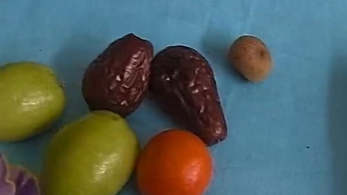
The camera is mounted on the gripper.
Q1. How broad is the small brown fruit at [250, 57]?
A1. That'd be about 2.6 centimeters.

